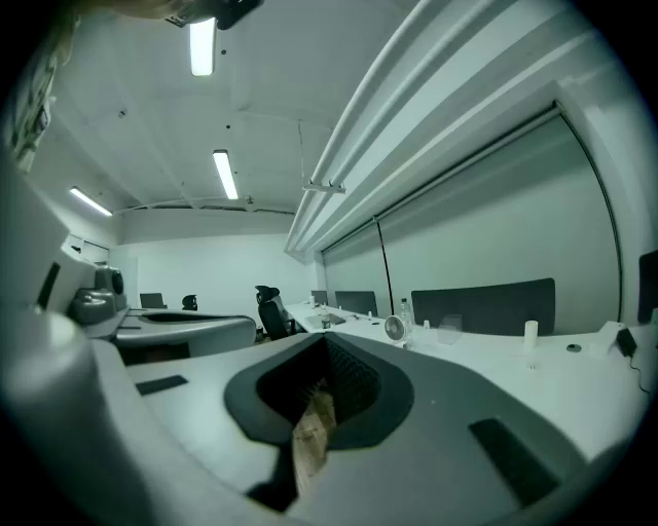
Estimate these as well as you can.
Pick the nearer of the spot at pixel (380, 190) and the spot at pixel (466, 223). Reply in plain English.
Of the spot at pixel (466, 223) and the spot at pixel (380, 190), the one nearer the lens is the spot at pixel (466, 223).
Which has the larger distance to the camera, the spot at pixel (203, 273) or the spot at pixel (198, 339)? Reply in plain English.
In terms of distance to the camera, between the spot at pixel (203, 273) and the spot at pixel (198, 339) the larger belongs to the spot at pixel (203, 273).
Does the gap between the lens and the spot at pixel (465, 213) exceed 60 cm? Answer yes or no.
Yes.
